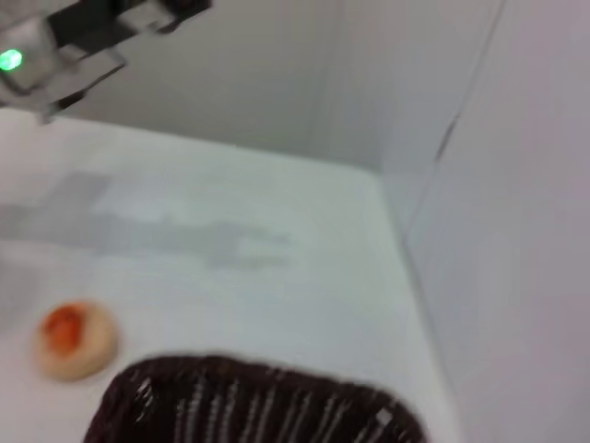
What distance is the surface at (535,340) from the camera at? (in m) ~0.434 meters
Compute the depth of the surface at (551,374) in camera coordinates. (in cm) ~41.0 centimeters
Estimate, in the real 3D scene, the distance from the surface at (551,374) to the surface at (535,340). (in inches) ~1.2 inches
